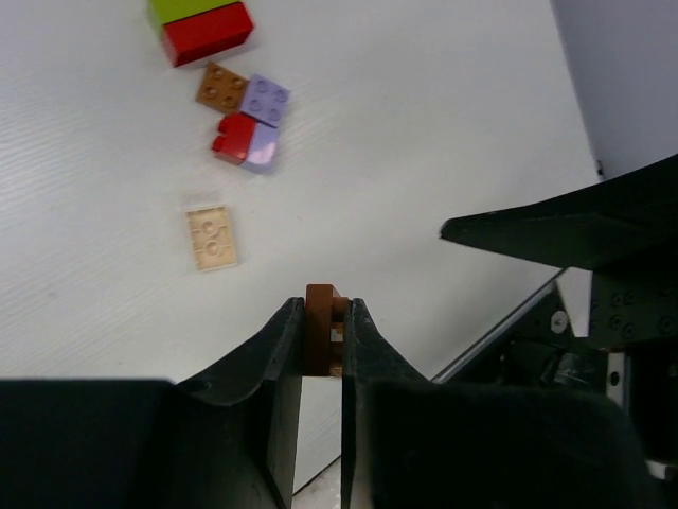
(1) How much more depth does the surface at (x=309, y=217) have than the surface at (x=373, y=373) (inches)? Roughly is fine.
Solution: 11 inches
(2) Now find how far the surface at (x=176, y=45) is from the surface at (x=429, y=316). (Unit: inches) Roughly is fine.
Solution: 13 inches
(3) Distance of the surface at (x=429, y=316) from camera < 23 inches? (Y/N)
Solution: Y
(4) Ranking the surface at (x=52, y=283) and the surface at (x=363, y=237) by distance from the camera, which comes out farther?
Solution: the surface at (x=363, y=237)
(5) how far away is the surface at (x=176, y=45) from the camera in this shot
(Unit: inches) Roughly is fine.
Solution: 11 inches
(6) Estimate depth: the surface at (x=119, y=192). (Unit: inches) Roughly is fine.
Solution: 12 inches
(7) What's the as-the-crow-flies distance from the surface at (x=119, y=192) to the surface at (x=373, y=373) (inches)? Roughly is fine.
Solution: 11 inches
